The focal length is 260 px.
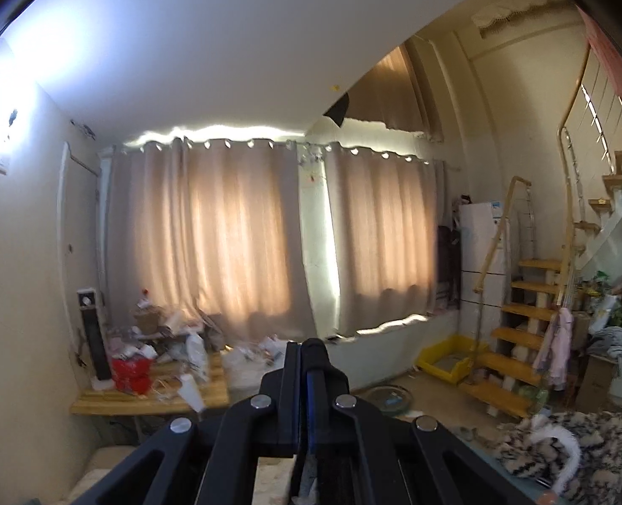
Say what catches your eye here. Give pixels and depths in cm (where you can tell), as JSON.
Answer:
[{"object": "stairs", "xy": [524, 346]}, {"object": "cluttered wooden counter", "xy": [149, 401], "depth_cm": 87.4}, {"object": "black garment", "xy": [306, 486]}, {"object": "curtains", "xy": [266, 241], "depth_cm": 178.7}]

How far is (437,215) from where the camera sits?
7.770ft

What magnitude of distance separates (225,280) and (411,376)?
6.087 ft

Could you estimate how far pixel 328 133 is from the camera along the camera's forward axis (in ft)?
6.52

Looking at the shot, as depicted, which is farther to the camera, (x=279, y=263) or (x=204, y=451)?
(x=279, y=263)

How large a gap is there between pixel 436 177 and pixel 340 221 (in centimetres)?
125.7

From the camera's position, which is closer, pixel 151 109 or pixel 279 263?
pixel 151 109

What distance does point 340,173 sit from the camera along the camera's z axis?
77.76 inches

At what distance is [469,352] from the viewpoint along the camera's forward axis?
84.75 inches

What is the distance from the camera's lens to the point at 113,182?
1.38m

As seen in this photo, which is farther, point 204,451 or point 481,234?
point 481,234

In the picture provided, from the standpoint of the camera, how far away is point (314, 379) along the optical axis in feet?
0.29

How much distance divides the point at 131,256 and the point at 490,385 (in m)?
2.84

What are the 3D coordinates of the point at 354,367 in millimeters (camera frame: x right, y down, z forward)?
(363, 936, 1974)

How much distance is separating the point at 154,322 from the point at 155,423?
701 millimetres

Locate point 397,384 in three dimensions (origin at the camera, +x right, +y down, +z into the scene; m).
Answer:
(0.778, 1.148, 2.000)

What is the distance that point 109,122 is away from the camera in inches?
43.05

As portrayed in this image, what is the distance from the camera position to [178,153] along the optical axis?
153.0cm
